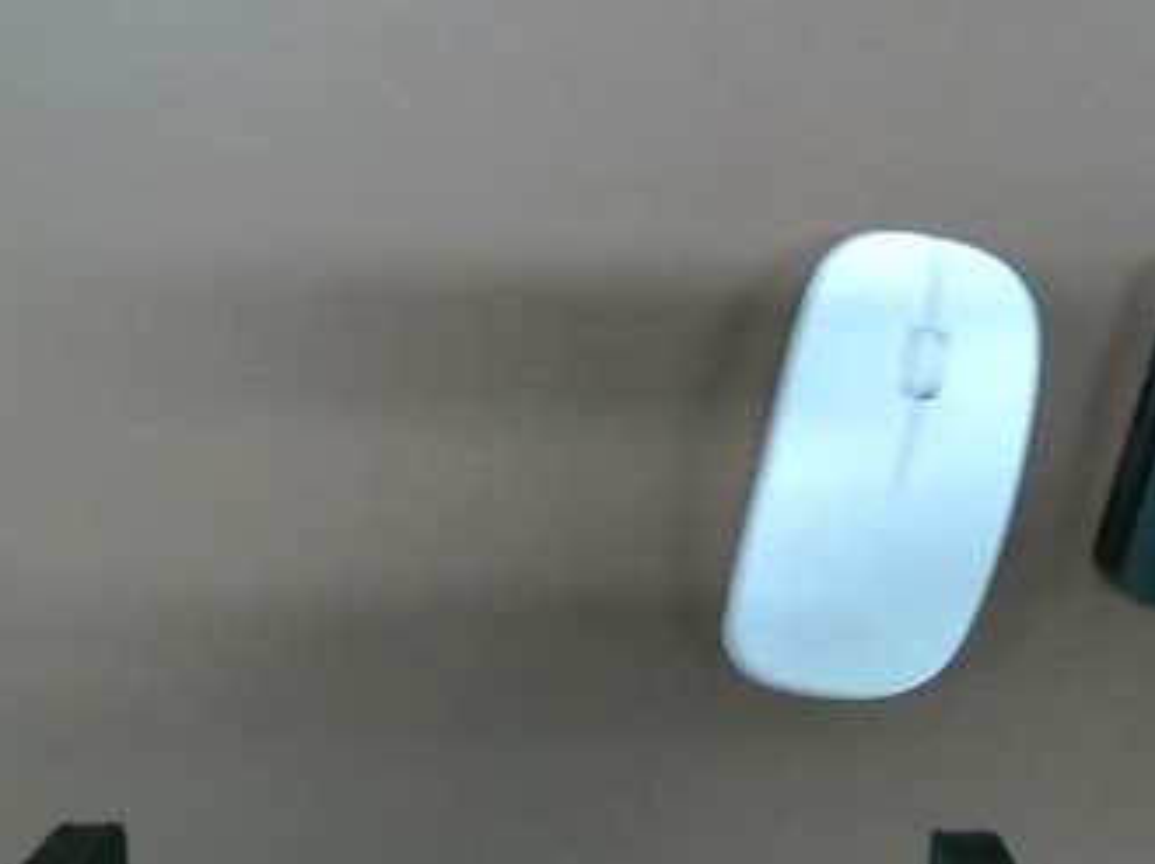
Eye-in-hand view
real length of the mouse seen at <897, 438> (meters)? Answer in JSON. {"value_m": 0.116}
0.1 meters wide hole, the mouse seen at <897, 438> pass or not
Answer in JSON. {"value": true}
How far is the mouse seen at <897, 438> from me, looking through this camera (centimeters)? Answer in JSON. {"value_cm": 31.7}
